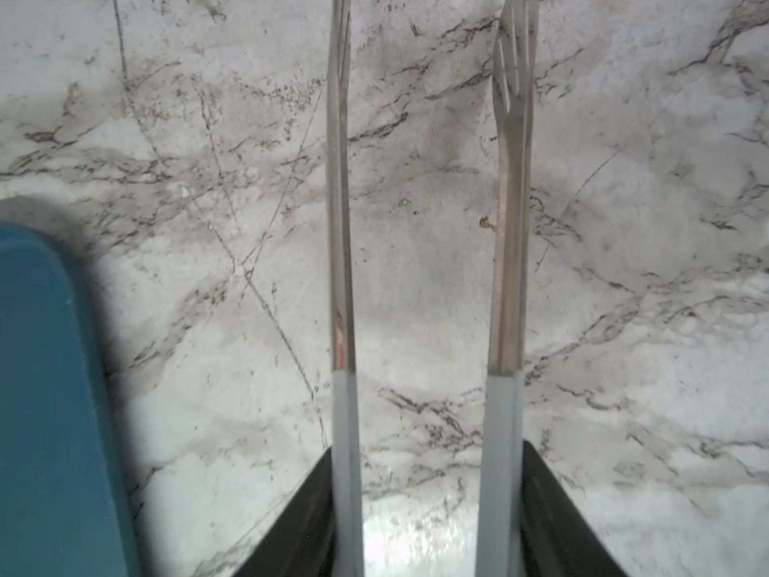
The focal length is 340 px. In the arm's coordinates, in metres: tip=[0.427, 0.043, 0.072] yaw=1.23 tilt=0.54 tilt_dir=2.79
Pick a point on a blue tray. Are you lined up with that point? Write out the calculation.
Blue tray: pixel (40, 516)
Going straight down, the gripper lands at: (428, 402)
Error right in the picture ~ -0.171 m
Error up in the picture ~ -0.046 m
Picture right, in the arm's axes = (cos(yaw), sin(yaw)) = (cos(1.23), sin(1.23)) = (0.334, 0.942)
Picture up, in the arm's axes = (-sin(yaw), cos(yaw)) = (-0.942, 0.334)
Move = error right * picture right + error up * picture up = -0.171 * (0.334, 0.942) + (-0.046) * (-0.942, 0.334) = (-0.014, -0.176) m
Goal = tip + move = (0.427, 0.043) + (-0.014, -0.176) = (0.413, -0.133) m
Length of the move = sqrt((-0.014)**2 + (-0.176)**2) = 0.177 m
Lined up (within 0.02 m)? 0.177 >= 0.02, so no
